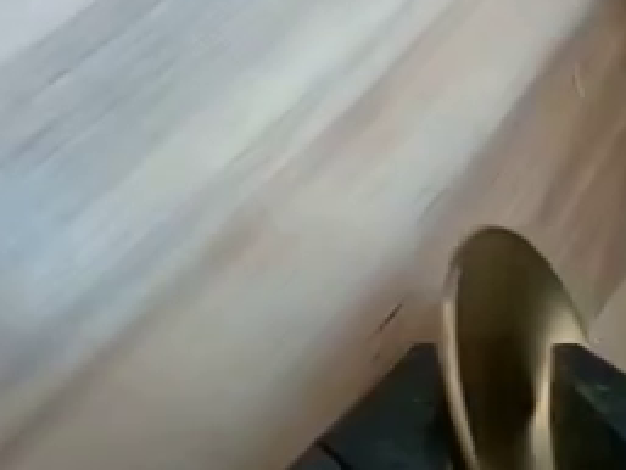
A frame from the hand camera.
Tell me which of the gold spoon @ (510, 417) and the point at (369, 188) sits nearer to the lens. Between the point at (369, 188) and the gold spoon @ (510, 417), the nearer to the camera turns out to be the gold spoon @ (510, 417).
If you measured straight from the point at (369, 188) to the point at (276, 235) with a ruler, what would you get? Use cm. From the point at (369, 188) to the point at (276, 235) it is 1.6 cm.
Does the point at (417, 254) lie beyond 5.2 cm of the camera? Yep.
Estimate depth: the point at (303, 98). Use cm. The point at (303, 98) lies at roughly 11.8 cm from the camera.
